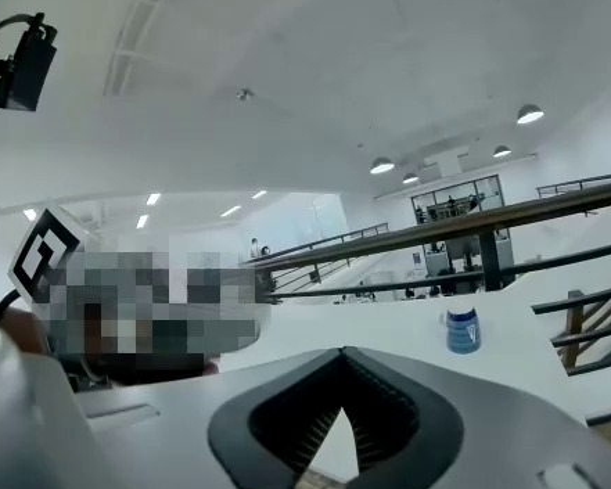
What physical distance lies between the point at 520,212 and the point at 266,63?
3.25 meters

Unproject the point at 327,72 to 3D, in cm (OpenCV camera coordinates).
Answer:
(23.8, -263.9, 268.1)

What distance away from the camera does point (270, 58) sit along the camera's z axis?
2288 mm

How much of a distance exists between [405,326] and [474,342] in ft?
0.78

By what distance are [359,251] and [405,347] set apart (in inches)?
20.58

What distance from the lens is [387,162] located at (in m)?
3.93

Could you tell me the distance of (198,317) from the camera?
0.435 feet

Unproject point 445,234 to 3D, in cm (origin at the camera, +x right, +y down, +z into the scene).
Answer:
(51.8, -3.8, 66.8)

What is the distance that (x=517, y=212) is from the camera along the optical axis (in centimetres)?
48.6

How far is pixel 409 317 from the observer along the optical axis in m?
0.59

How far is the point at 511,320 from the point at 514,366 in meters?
0.17

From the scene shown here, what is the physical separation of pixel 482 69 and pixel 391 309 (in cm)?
481.1

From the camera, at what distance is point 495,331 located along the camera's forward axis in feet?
1.13

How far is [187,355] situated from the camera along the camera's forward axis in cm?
12.8

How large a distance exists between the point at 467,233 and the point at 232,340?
806 millimetres

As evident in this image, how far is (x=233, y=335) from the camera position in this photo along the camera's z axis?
0.455 ft

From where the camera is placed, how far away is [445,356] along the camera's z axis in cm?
35.9

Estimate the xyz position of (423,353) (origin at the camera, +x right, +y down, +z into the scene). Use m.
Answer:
(0.265, 0.259, 0.401)
